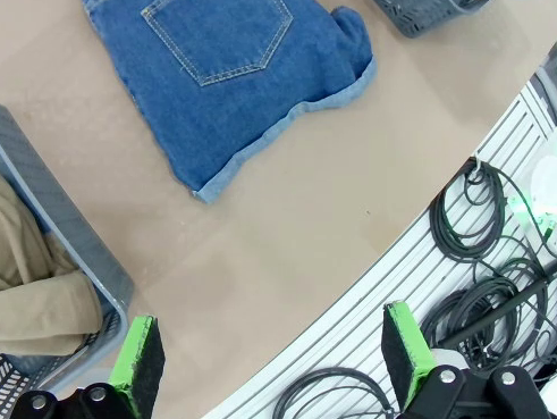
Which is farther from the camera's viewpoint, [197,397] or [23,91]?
[197,397]

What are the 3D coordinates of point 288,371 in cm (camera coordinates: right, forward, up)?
(1.8, 63.4, -26.5)

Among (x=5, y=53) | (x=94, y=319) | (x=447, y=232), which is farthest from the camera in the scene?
(x=447, y=232)

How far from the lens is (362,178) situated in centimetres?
49.0

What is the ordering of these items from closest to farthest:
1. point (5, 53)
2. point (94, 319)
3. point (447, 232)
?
1. point (94, 319)
2. point (5, 53)
3. point (447, 232)

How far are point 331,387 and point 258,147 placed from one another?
0.44 meters

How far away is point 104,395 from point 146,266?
36.5 cm

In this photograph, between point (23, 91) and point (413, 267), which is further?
point (413, 267)

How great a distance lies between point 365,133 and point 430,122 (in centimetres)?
9.7

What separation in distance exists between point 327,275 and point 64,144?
34.3cm

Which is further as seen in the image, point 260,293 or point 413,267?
point 413,267

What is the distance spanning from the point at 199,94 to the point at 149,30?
94 mm

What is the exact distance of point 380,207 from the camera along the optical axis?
0.50 m

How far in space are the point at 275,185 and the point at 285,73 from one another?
0.426 feet

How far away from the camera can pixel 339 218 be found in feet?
1.60

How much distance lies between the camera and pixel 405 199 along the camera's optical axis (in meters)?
0.50

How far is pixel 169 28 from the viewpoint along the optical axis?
0.40m

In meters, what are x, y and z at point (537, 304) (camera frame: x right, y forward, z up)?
(0.553, 0.740, -0.210)

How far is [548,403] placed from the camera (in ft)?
2.30

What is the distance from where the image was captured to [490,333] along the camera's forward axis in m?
0.69

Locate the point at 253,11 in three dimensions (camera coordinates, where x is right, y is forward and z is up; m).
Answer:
(-0.025, 0.396, 0.207)

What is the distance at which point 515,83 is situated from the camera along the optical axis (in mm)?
536

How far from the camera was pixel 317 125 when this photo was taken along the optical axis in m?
0.47
